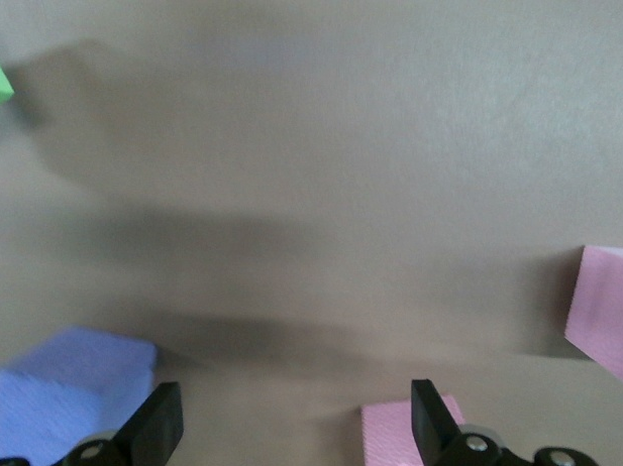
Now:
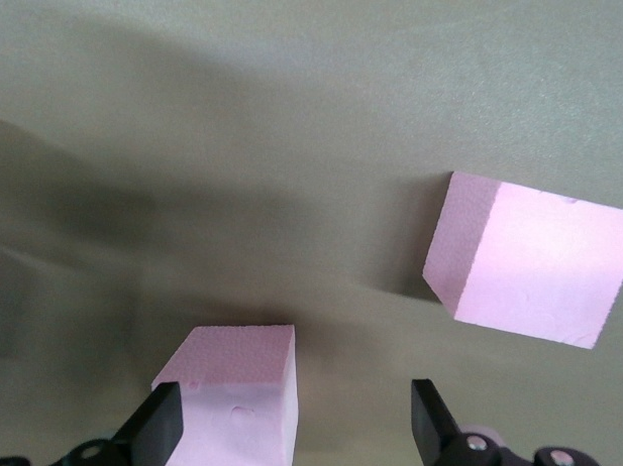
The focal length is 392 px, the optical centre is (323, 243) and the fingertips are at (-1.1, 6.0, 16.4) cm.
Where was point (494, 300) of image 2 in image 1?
out of view
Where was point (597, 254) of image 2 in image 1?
out of view
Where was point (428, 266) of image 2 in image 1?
[573, 331]
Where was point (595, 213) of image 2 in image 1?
out of view
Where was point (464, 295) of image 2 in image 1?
out of view
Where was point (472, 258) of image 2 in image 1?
out of view
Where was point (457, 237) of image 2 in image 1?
[607, 305]
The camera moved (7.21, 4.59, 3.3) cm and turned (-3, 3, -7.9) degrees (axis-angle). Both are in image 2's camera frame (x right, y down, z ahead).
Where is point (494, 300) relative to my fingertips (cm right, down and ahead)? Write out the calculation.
Same point in image 1: out of view, so can't triangulate
Depth ≈ 15.6 cm
Right of the camera = (x − centre x) × depth ÷ focal length = (494 − 323) × 15.6 ÷ 392 = 6.8 cm
Down from the camera = (y − centre y) × depth ÷ focal length = (300 − 243) × 15.6 ÷ 392 = 2.3 cm
From the fingertips = (right, down, depth) − fingertips = (6.8, 2.3, 15.6) − (-1.1, 6.0, 16.4) = (7.9, -3.7, -0.8) cm
Would the fingertips close on that exact spot? no
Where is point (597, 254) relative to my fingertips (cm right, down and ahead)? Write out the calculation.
Same point in image 1: out of view, so can't triangulate
Depth ≈ 14.8 cm
Right of the camera ≈ 10.5 cm
Down from the camera ≈ 0.4 cm
From the fingertips = (right, down, depth) − fingertips = (10.5, 0.4, 14.8) − (-1.1, 6.0, 16.4) = (11.6, -5.6, -1.6) cm
Would the fingertips close on that exact spot? no
